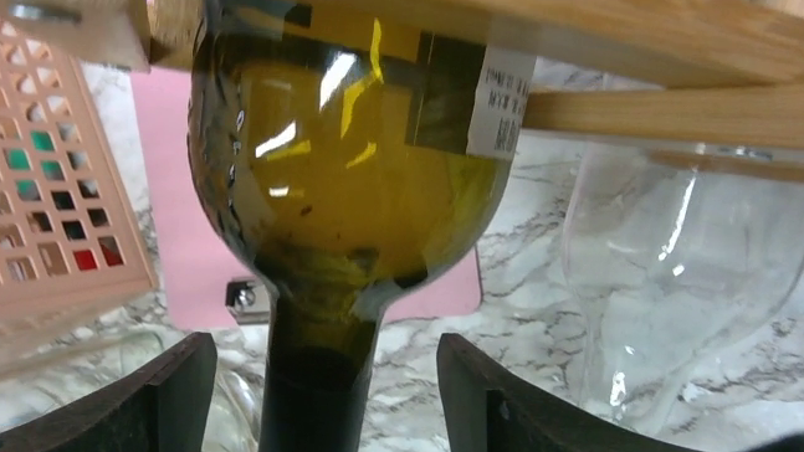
[INFO] camera depth of the olive-green wine bottle at <339, 163>: 97 mm.
[INFO] TCP lateral offset to the olive-green wine bottle at <339, 163>: 4 mm right.
